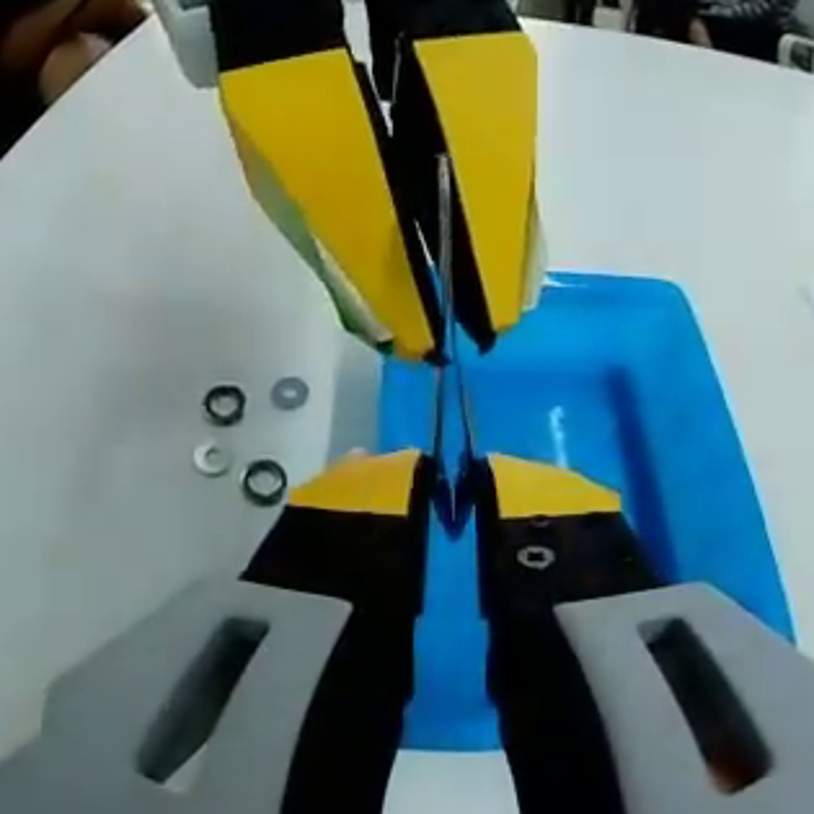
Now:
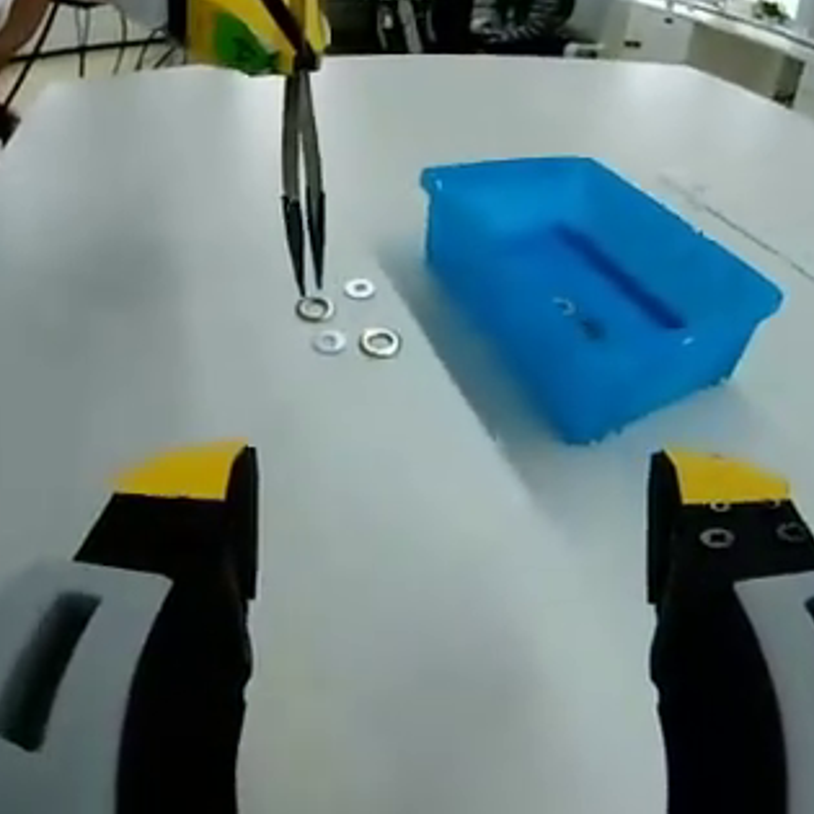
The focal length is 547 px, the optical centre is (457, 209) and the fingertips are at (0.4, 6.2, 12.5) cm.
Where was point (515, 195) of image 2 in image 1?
[585, 316]
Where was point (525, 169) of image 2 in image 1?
[606, 287]
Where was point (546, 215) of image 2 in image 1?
[607, 349]
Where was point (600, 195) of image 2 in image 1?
[670, 341]
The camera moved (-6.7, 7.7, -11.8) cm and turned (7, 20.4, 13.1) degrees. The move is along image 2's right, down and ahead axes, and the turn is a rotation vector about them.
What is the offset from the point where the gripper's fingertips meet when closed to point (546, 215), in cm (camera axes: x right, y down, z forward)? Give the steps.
Same point in image 1: (607, 349)
Lens distortion: small
With the camera's turn undone = (607, 349) rotated by (-7, -20.4, -13.1) degrees = (447, 399)
Disparity in y = 399 - 215 = 184 px
Pixels from centre = 399 - 209 = 190 px
Depth = (focal length * move down - pixels from centre * move ahead) / disparity = (547 * 7.7 - 190 * (-11.8)) / 184 = (4211.9 - (-2242)) / 184 = 6453.9 / 184 = 35.1 cm
Right of the camera = (x - centre x) * depth / focal length = (546 - 457) * 35.1 / 547 = 5.7 cm
Down from the camera = (y - centre y) * depth / focal length = (215 - 209) * 35.1 / 547 = 0.4 cm
From the fingertips = (right, down, depth) - fingertips = (5.7, 0.4, 35.1) - (0.4, 6.2, 12.5) = (5.3, -5.8, 22.6) cm
Between the fingers? no
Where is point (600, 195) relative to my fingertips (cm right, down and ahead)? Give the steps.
Same point in image 1: (670, 341)
Lens distortion: noticeable, but triangulation still works here
With the camera's turn undone = (670, 341) rotated by (-7, -20.4, -13.1) degrees = (500, 372)
Disparity in y = 372 - 195 = 177 px
Pixels from centre = 372 - 209 = 163 px
Depth = (focal length * move down - pixels from centre * move ahead) / disparity = (547 * 7.7 - 163 * (-11.8)) / 177 = (4211.9 - (-1923.4)) / 177 = 6135.3 / 177 = 34.7 cm
Right of the camera ≈ 9.3 cm
Down from the camera ≈ -0.9 cm
From the fingertips = (right, down, depth) - fingertips = (9.3, -0.9, 34.7) - (0.4, 6.2, 12.5) = (8.9, -7.1, 22.2) cm
Between the fingers? no
